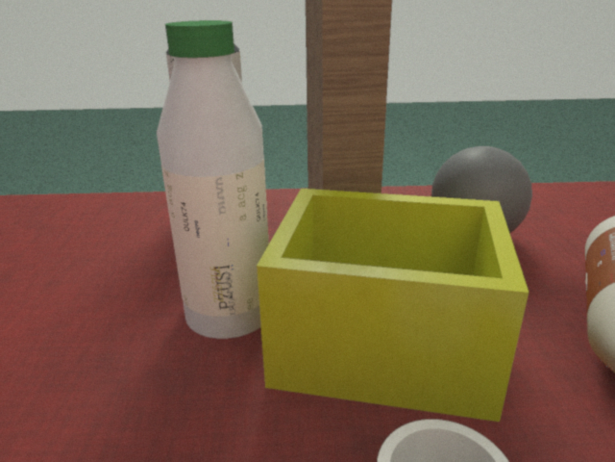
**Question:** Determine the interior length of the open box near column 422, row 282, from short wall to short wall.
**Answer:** ~9.1 cm

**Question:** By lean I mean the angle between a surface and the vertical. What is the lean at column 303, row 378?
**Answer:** ~0 degrees

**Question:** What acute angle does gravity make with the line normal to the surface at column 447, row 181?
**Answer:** ~63 degrees

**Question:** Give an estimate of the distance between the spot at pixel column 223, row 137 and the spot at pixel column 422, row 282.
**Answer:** ~10.8 cm

